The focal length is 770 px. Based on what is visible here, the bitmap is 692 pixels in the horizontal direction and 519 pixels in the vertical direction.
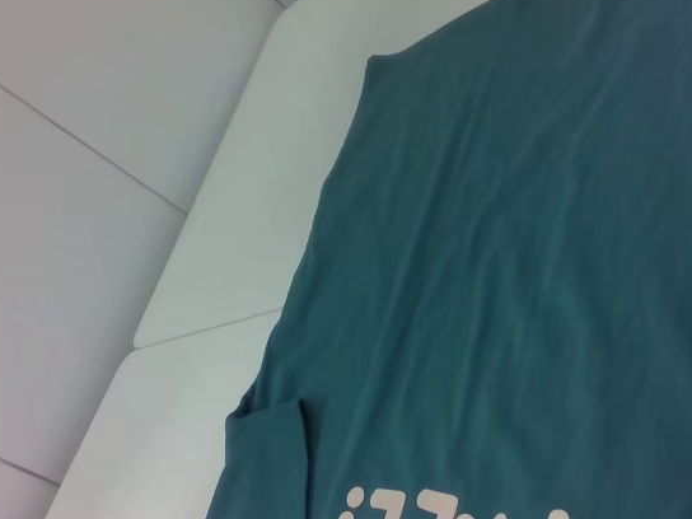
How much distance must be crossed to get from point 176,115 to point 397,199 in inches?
21.28

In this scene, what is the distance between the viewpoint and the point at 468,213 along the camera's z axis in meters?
0.56

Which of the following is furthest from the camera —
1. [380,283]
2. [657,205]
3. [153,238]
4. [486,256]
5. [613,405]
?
[153,238]

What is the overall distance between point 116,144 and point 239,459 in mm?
565

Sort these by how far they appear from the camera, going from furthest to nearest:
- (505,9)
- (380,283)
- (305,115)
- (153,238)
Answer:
(153,238) > (305,115) > (505,9) > (380,283)

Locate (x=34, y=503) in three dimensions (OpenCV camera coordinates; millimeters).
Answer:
(-362, 284, 893)

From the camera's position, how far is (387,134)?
28.14 inches

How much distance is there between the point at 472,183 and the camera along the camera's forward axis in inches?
22.59

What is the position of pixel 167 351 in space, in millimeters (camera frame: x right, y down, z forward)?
(-196, 101, 840)

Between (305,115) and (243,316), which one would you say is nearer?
(243,316)

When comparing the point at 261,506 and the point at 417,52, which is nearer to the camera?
the point at 261,506

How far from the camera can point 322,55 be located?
97.8cm

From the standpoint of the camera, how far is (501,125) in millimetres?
586

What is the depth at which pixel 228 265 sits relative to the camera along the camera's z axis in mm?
841

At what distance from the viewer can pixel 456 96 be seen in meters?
0.66

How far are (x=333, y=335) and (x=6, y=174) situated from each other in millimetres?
526

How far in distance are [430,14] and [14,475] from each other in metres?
0.69

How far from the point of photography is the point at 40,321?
0.92 meters

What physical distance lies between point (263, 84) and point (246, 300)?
17.39 inches

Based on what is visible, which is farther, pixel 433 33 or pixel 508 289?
pixel 433 33

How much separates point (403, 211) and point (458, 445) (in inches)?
9.19

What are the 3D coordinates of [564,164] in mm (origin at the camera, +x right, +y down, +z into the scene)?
(142, -62, 508)

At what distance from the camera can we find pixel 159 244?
1035 mm
